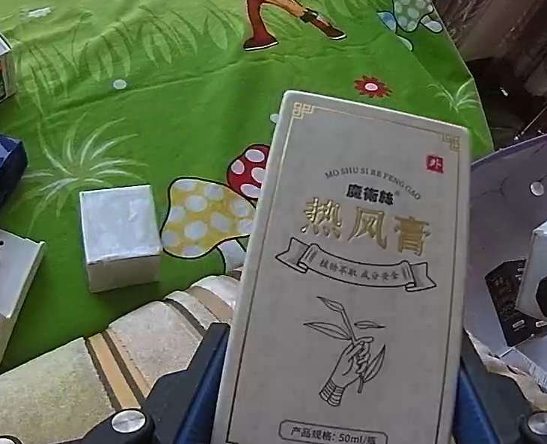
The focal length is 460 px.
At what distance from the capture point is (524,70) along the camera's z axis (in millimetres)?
1520

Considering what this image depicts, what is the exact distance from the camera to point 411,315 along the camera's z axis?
9.7 cm

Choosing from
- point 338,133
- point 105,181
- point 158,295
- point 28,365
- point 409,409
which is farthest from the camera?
point 105,181

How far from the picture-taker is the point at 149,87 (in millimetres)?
325

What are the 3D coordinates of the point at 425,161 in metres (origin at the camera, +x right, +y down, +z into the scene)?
(0.037, -0.015, 0.109)

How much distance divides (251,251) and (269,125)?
249mm

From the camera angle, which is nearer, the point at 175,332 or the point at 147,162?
the point at 175,332

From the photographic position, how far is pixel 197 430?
0.275 feet

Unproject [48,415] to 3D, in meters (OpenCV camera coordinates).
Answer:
(-0.087, 0.072, 0.149)

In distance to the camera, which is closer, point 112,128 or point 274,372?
point 274,372

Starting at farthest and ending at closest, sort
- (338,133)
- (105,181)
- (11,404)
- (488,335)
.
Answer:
(488,335) > (105,181) > (11,404) > (338,133)

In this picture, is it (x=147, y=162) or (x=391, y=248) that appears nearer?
(x=391, y=248)

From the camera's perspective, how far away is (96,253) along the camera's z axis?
21.6 centimetres

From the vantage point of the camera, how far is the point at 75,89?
30.4 cm

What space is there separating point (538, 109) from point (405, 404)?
1.746 meters

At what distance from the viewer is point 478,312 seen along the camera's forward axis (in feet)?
1.377

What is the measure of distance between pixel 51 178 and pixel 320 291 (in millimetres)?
230

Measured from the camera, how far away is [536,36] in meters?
1.422

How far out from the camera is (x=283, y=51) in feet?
1.270

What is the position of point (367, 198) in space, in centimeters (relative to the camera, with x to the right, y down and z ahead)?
(2.2, -0.5, 10.5)

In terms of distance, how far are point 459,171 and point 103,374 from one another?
0.148 metres

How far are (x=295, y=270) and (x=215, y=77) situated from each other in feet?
0.916

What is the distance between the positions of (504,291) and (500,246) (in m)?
0.076
